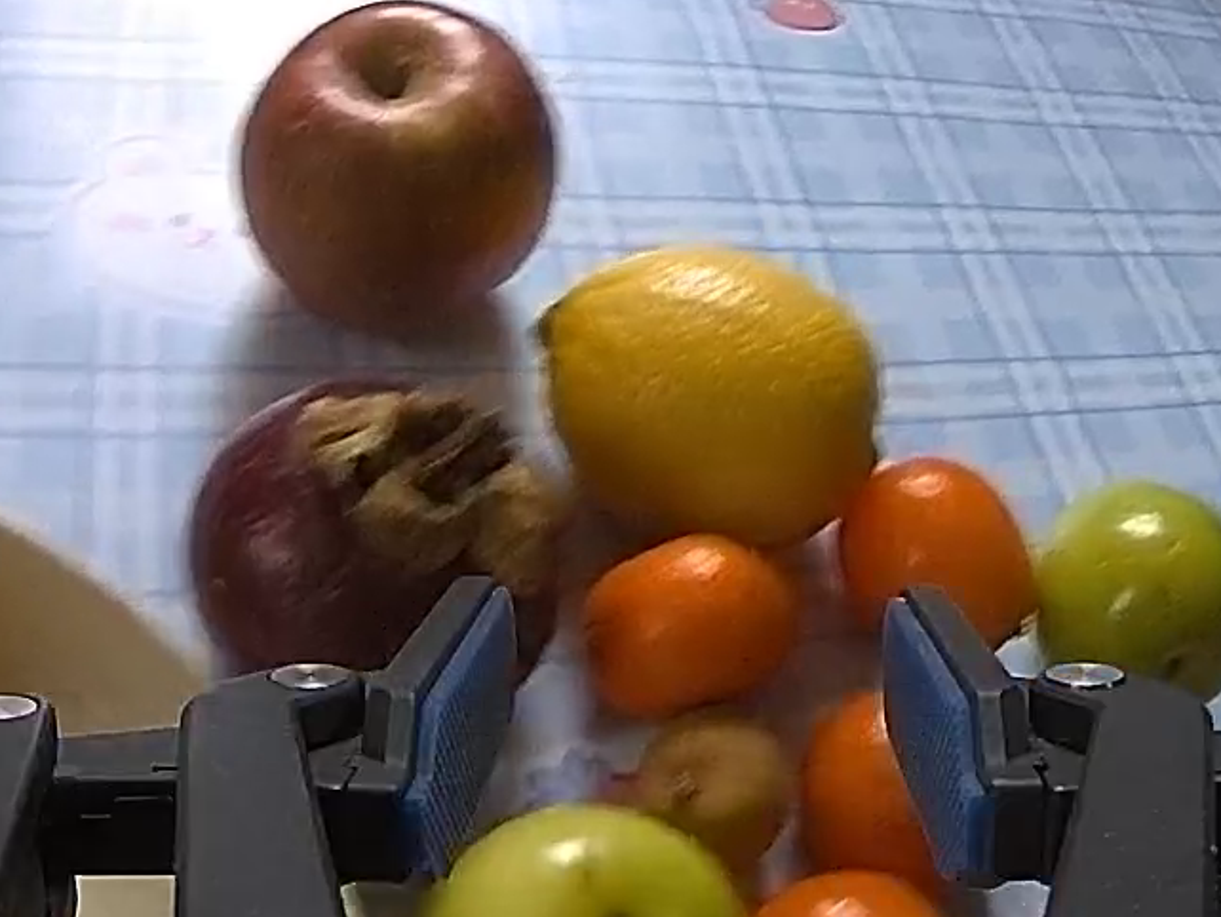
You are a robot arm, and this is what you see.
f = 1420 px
To spot the red apple near the beginning of an edge-to-edge sweep of the photo, should the sweep begin at the right or left edge?
left
If detections are sorted by top-left-origin y in ascending order, which comes first, the red apple or the dark purple fruit at <341, 546>?
the red apple
Name the side of the dark purple fruit at <341, 546> where the small brown fruit at <717, 775> is, right or left.
right
Picture a shutter sliding up over the image from the bottom. Which gets covered first: the dark purple fruit at <341, 546> or the small brown fruit at <717, 775>?
the small brown fruit
If the arm on the image's right takes whichever of the two is further right, which does it take, the small brown fruit at <717, 775> or the dark purple fruit at <341, 546>?
the small brown fruit
Suppose a sheet of paper hides the photo's right half. Would most of the red apple be hidden?
no
